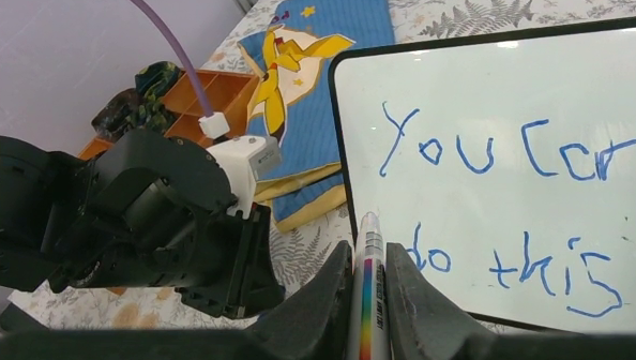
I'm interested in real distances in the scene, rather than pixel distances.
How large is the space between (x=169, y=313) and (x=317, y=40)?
45.4 centimetres

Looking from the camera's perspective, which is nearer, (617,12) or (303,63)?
(617,12)

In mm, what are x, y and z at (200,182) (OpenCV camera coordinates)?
(-72, 2, 302)

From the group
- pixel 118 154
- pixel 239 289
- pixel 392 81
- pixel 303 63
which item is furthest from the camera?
pixel 303 63

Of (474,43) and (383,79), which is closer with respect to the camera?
(474,43)

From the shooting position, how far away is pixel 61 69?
774 millimetres

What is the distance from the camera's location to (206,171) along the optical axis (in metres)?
0.31

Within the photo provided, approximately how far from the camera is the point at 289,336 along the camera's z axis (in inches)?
2.95

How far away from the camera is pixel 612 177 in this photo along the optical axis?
257 millimetres

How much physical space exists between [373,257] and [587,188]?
0.20 metres

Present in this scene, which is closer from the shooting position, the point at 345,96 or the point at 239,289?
the point at 345,96

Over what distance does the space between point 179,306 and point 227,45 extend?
1.787 feet

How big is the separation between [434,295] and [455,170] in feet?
0.78

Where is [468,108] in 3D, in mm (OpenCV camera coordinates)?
(100, -47, 299)

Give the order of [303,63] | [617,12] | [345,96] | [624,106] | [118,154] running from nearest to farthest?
[624,106]
[118,154]
[345,96]
[617,12]
[303,63]

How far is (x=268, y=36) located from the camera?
0.79 meters

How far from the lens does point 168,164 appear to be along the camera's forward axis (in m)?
0.29

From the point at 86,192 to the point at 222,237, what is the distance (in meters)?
0.11

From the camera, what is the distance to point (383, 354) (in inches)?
3.60

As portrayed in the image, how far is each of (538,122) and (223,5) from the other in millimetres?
842

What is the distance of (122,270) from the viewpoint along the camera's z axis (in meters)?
0.32

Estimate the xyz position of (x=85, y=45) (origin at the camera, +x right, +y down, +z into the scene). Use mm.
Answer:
(-370, -215, 796)

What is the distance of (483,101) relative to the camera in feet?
0.95
